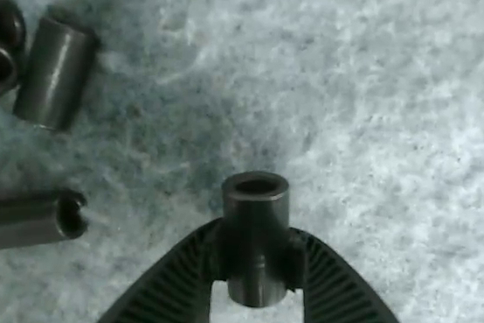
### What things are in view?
Dark hollow cylinders, gripper fingers, mottled grey surface

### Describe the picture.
A gripper with two ridged black fingers holds a dark hollow cylinder over a mottled grey surface, with more dark cylinders lying to the left.

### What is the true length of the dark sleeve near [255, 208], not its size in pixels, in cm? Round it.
The longest visible dimension of the dark sleeve near [255, 208] is 4 centimetres.

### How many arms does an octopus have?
An octopus has eight arms.

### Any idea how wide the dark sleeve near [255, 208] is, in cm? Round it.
The real width of the dark sleeve near [255, 208] is roughly 2 centimetres.

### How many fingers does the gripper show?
The gripper shows two fingers.

